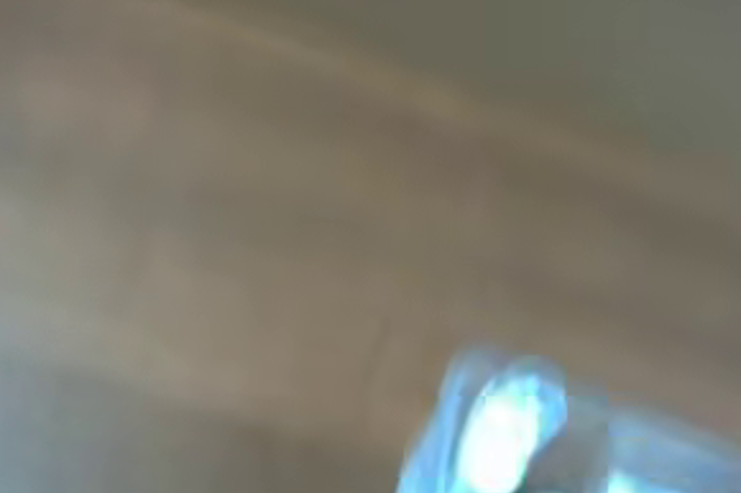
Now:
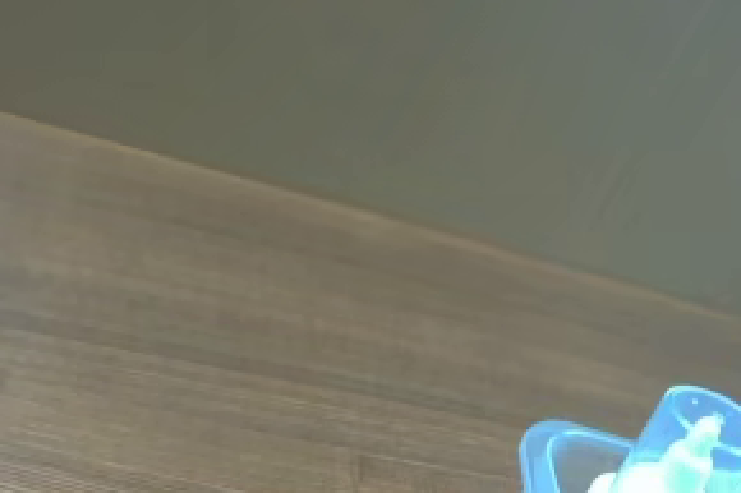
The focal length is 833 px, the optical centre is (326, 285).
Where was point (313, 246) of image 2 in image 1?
[392, 127]
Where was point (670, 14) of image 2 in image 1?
out of view
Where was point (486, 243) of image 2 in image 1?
[548, 119]
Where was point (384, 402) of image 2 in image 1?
[414, 280]
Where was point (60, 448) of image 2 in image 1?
[189, 309]
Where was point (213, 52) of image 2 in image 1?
out of view
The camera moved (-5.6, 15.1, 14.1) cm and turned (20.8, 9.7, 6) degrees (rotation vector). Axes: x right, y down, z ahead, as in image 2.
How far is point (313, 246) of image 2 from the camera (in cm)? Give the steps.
In image 1: (392, 127)
Lens distortion: small
Corrected for the turn = (392, 127) rotated by (-20.8, -9.7, -6) degrees = (248, 434)
Disparity in y = 434 - 246 = 188 px
Pixels from centre = 434 - 285 = 149 px
Depth = (focal length * move down - pixels from centre * move ahead) / disparity = (833 * 15.1 - 149 * 14.1) / 188 = (12578.3 - 2100.9) / 188 = 10477.4 / 188 = 55.7 cm
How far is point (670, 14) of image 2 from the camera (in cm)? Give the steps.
In image 1: out of view, so can't triangulate
Depth ≈ 55.8 cm
